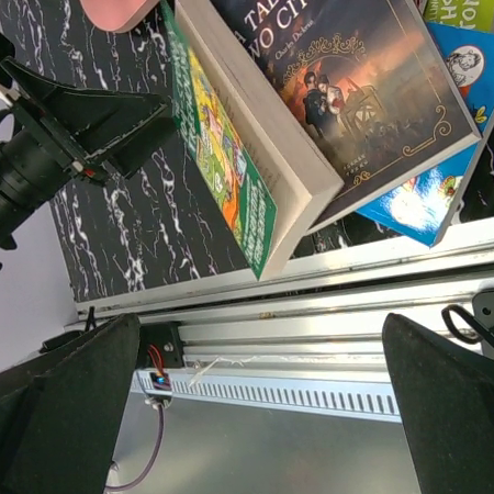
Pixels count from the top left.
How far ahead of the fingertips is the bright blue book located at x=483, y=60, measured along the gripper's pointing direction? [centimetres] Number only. 16.6
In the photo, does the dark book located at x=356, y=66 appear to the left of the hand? no
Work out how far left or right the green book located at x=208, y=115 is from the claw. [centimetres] left by 4.1
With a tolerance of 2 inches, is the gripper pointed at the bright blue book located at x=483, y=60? no
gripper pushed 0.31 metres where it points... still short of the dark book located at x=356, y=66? no
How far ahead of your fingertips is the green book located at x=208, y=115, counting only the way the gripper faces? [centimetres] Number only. 22.5
